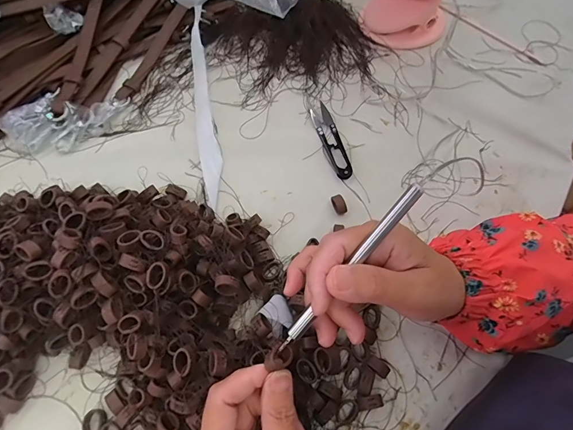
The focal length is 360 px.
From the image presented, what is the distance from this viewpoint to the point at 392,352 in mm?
325

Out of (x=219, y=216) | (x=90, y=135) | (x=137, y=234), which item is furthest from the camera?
(x=90, y=135)

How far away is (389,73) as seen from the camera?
43.9cm

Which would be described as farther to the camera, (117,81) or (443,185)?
(117,81)

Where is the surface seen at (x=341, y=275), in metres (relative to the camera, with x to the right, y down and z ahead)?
(0.032, 0.035, 0.212)

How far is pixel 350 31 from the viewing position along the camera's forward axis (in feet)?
1.524

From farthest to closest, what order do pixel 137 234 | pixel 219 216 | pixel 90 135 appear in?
pixel 90 135
pixel 219 216
pixel 137 234

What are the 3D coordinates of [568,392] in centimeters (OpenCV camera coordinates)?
(16.8, 10.6, 21.7)

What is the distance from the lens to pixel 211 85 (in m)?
0.439

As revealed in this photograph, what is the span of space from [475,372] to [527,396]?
0.084 metres

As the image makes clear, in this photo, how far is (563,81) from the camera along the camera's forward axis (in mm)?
440

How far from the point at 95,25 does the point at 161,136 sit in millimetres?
164

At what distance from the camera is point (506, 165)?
40.0cm

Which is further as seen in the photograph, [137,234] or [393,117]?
[393,117]

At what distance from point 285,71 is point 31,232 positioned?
1.051 feet

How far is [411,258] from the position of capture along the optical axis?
228 mm

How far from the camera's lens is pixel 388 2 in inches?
17.72

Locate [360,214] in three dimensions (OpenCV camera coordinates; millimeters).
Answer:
(77, -1, 378)

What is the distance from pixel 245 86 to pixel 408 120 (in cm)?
20.0

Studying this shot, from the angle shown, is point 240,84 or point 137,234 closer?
point 137,234

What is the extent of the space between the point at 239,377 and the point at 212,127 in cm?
27.3

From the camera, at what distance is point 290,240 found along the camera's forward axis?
0.367 m

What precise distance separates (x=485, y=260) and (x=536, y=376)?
0.079 metres
